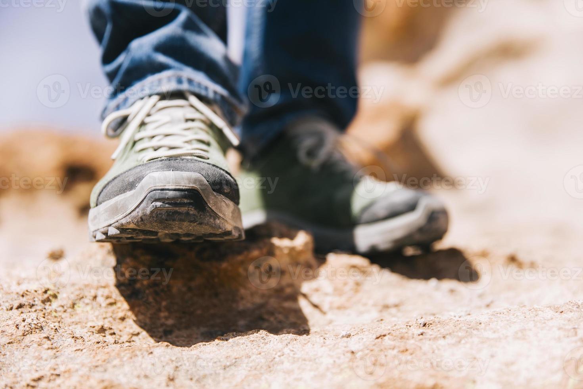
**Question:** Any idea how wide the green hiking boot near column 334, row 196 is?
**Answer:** 0.107 m.

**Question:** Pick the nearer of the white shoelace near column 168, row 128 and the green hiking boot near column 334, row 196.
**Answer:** The white shoelace.

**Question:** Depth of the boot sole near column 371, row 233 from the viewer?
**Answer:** 0.553 m.

